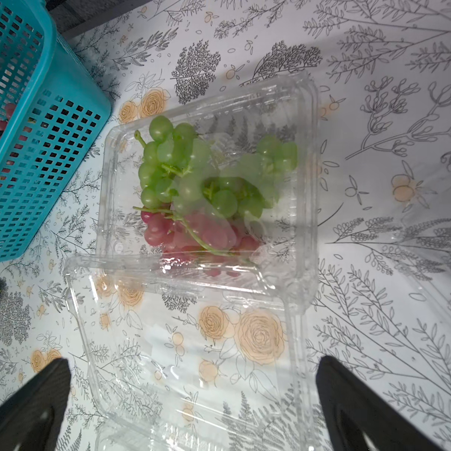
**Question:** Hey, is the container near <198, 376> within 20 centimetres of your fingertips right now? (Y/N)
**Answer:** Y

